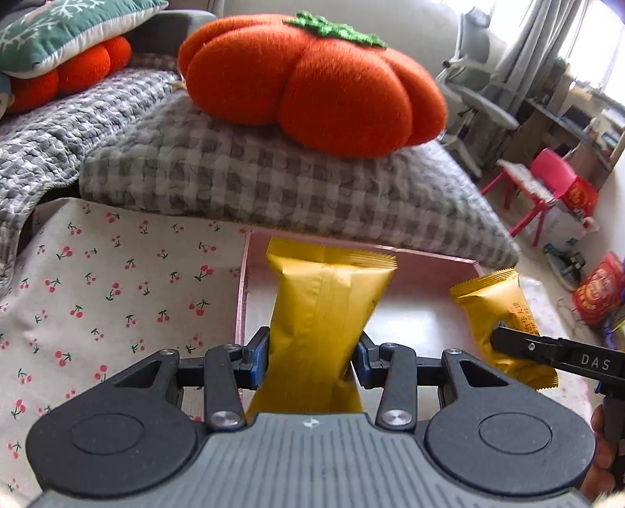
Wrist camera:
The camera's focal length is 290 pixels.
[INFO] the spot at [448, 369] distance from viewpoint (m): 0.082
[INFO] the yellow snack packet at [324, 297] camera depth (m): 0.121
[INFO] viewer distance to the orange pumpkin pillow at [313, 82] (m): 0.230
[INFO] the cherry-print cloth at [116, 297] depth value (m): 0.213
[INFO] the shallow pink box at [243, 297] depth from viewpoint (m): 0.208
